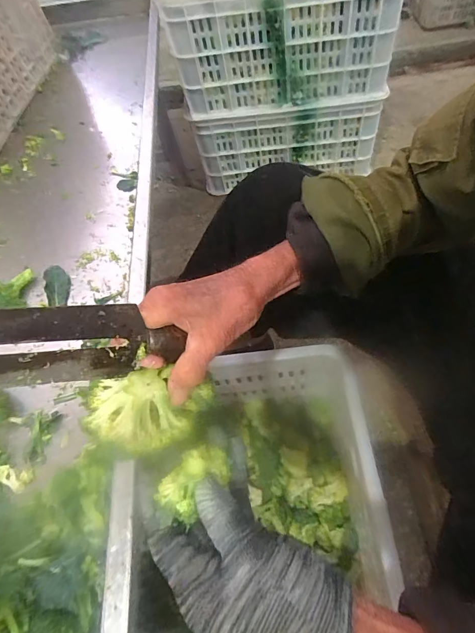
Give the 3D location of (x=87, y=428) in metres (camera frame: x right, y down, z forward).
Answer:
(-0.112, 0.082, 0.308)

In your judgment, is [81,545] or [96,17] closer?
[81,545]

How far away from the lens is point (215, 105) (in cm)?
85.2

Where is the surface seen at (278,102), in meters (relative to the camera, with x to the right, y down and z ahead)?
(0.101, -0.526, 0.843)

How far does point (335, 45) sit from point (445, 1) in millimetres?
973

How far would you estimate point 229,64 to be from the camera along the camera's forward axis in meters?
0.77

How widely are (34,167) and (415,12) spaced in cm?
155.9

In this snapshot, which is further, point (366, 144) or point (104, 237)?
point (366, 144)

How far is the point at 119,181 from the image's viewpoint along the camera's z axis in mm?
606

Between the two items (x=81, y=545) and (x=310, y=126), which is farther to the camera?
(x=310, y=126)

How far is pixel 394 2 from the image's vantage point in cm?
64.0

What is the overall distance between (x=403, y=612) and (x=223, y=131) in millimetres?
936

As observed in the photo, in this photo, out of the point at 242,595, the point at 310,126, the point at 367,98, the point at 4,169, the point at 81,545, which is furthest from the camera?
the point at 310,126

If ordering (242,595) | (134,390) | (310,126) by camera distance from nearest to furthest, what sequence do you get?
(242,595), (134,390), (310,126)

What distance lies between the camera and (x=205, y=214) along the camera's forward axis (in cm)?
107.8

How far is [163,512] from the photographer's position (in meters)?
0.29

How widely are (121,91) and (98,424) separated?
27.41 inches

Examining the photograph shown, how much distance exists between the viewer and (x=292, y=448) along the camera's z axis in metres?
0.66

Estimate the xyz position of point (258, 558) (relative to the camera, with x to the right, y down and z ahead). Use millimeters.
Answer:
(15, 146, 250)

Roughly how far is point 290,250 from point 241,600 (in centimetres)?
24.5

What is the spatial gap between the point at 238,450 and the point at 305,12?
0.81 metres

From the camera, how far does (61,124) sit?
0.71 metres

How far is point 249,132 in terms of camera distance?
3.001 ft
